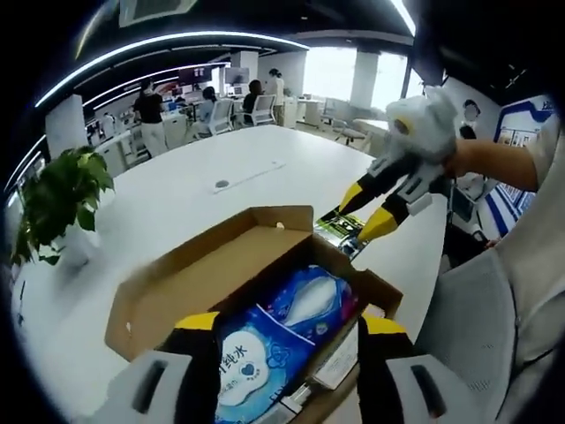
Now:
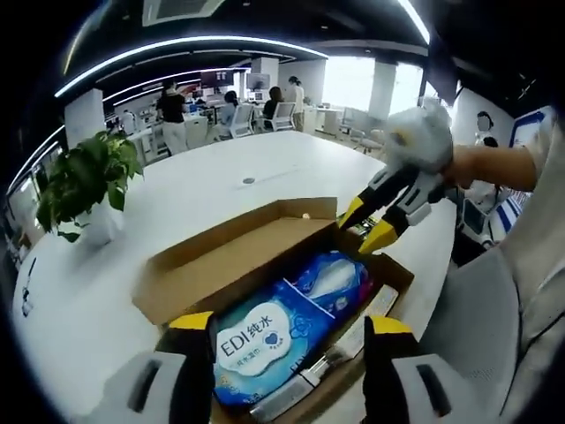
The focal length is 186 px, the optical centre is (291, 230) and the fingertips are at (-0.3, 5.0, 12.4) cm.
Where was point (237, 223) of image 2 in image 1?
[208, 238]
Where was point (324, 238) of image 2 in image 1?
[301, 251]
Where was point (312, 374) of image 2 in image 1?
[293, 402]
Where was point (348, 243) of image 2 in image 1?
[327, 256]
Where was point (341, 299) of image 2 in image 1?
[320, 324]
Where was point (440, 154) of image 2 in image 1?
[442, 144]
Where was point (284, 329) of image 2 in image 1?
[260, 360]
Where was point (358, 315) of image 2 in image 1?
[341, 341]
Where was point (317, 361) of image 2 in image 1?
[298, 388]
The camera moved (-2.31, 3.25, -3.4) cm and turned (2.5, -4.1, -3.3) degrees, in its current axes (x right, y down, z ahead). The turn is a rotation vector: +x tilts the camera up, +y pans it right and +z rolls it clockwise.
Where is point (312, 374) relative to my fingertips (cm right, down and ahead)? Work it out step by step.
Same point in image 1: (293, 402)
Lens distortion: too large to triangulate
Estimated depth ≈ 17.0 cm
Right of the camera ≈ 2.4 cm
Down from the camera ≈ 16.9 cm
Offset = (right, down, depth) - fingertips = (2.4, 16.9, 17.0) - (-0.3, 5.0, 12.4) = (2.7, 11.9, 4.6) cm
Between the fingers? no
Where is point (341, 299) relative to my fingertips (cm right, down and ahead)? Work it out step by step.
Same point in image 1: (320, 324)
Lens distortion: too large to triangulate
Estimated depth ≈ 22.8 cm
Right of the camera ≈ 6.6 cm
Down from the camera ≈ 9.0 cm
Offset = (right, down, depth) - fingertips = (6.6, 9.0, 22.8) - (-0.3, 5.0, 12.4) = (6.9, 4.0, 10.4) cm
Between the fingers? no
